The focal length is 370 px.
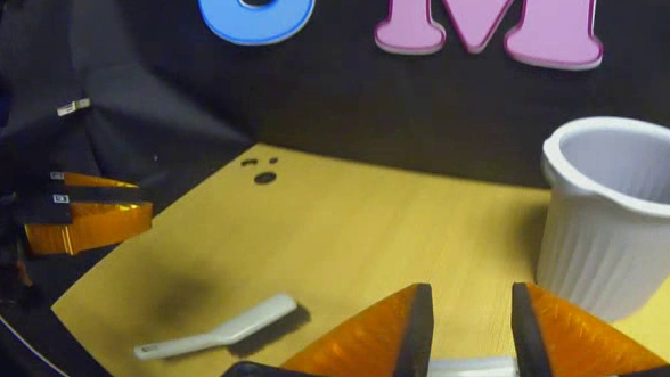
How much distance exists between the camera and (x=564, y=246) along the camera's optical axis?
335mm

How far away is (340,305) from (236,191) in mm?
395

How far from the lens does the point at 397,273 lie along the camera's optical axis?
0.528 metres

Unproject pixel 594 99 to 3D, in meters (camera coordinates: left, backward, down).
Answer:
(-0.383, -0.429, -0.147)

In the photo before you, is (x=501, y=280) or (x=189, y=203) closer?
(x=501, y=280)

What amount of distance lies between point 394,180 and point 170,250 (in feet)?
1.581

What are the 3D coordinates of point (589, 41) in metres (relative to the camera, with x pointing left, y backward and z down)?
(-0.338, -0.370, -0.228)

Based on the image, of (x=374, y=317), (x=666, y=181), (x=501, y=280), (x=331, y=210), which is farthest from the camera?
(x=331, y=210)

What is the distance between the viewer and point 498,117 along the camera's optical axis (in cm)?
53.8

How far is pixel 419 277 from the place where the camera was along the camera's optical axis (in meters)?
0.512

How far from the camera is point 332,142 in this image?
774 mm

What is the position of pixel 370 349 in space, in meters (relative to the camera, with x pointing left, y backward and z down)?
(-0.007, -0.115, 0.063)

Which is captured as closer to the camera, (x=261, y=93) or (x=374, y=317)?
(x=374, y=317)

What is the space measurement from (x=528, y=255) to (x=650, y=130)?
28.7cm

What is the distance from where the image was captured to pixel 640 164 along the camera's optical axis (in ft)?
1.156

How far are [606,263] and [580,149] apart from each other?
17.1 centimetres

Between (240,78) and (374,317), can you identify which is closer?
(374,317)

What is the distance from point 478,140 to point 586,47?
0.265 m

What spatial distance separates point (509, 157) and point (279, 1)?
526 mm

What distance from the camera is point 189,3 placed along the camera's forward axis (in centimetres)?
66.9

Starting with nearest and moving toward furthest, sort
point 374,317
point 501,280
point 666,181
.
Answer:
1. point 374,317
2. point 666,181
3. point 501,280

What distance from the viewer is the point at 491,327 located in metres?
0.413

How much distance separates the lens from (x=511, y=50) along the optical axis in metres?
0.443
